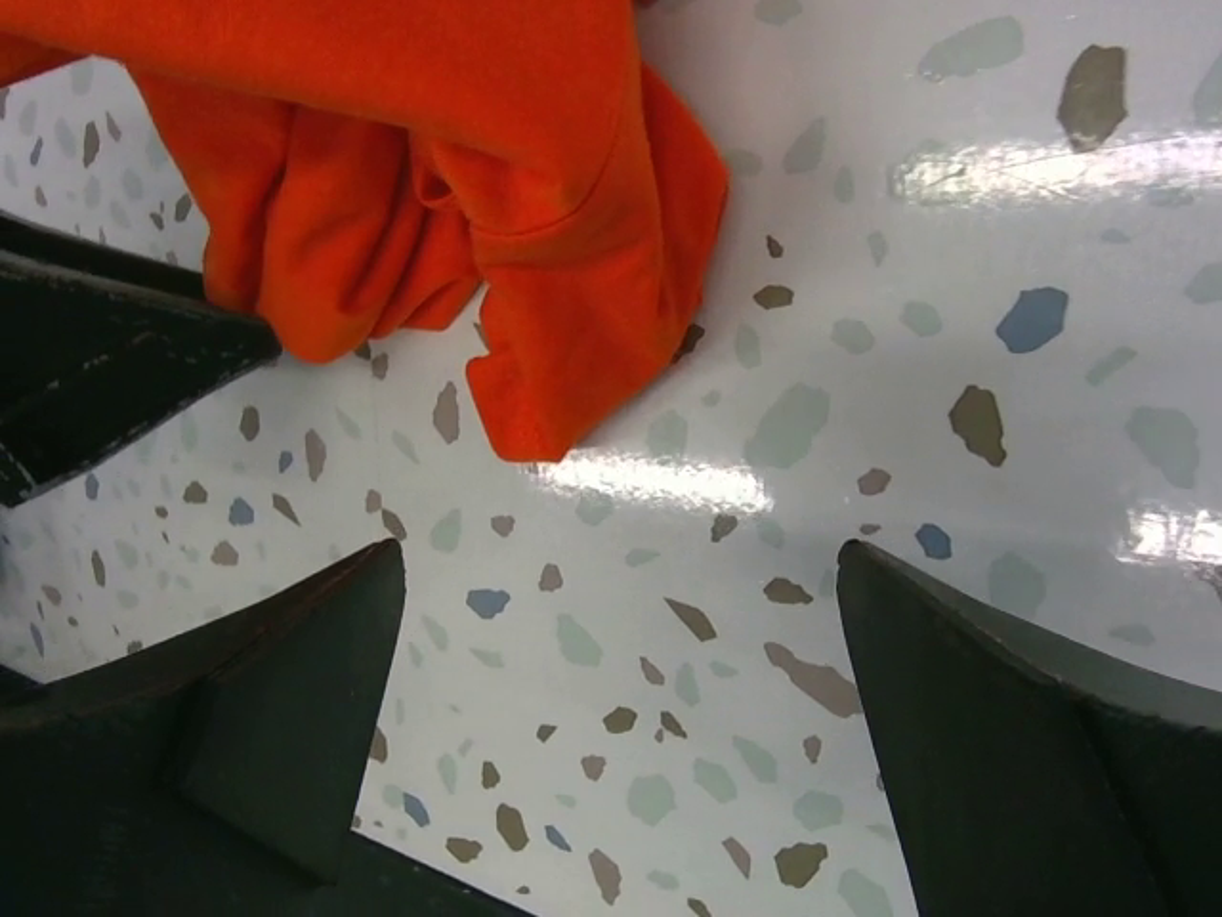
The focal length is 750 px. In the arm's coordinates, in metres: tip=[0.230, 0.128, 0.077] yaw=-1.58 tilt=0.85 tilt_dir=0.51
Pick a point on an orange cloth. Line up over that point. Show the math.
Orange cloth: at (379, 153)
Going straight down, the gripper lands at: (743, 499)
Gap right in the picture ≈ -0.084 m
Gap up in the picture ≈ 0.091 m
Picture right, in the arm's axes = (cos(yaw), sin(yaw)) = (cos(-1.58), sin(-1.58)) = (-0.009, -1.000)
Picture up, in the arm's axes = (-sin(yaw), cos(yaw)) = (1.000, -0.009)
Move = gap right × picture right + gap up × picture up = -0.084 × (-0.009, -1.000) + 0.091 × (1.000, -0.009) = (0.092, 0.083) m
Target = tip + move = (0.230, 0.128) + (0.092, 0.083) = (0.322, 0.211) m
Distance to move = √(0.092² + 0.083²) = 0.124 m
Lined up already (within 0.02 m)? 0.124 ≥ 0.02, so no
